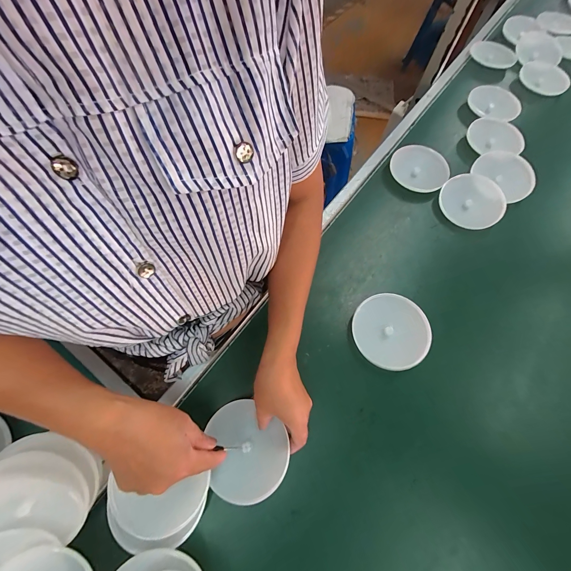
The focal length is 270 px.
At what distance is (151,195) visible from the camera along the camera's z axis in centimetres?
16.3

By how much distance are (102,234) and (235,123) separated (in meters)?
0.106

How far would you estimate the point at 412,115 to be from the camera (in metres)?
0.605

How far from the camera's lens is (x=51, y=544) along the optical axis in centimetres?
28.1

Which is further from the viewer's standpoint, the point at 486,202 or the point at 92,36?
the point at 486,202

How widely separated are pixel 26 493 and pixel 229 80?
16.71 inches

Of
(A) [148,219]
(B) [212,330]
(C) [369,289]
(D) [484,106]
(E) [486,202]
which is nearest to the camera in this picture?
(A) [148,219]

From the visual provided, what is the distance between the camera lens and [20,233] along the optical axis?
0.477ft

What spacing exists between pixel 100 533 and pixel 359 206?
23.31 inches

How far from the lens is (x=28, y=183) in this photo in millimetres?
140

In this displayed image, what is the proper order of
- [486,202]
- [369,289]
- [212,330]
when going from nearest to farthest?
[212,330] → [369,289] → [486,202]

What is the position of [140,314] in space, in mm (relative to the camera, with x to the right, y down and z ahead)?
(-118, 24, 220)

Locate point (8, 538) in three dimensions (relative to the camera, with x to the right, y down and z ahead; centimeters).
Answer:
(-28.1, 25.6, 27.4)

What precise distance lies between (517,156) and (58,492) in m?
0.894

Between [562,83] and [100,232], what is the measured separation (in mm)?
1007

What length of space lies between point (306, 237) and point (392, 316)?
0.209 m

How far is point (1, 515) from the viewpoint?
0.273 meters

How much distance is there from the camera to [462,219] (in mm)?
507

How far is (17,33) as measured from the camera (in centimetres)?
10.7

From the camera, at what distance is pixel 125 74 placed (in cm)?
13.1

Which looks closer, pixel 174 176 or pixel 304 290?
pixel 174 176

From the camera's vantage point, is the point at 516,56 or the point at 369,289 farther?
the point at 516,56

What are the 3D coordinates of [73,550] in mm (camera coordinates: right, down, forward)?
(-219, 274, 279)
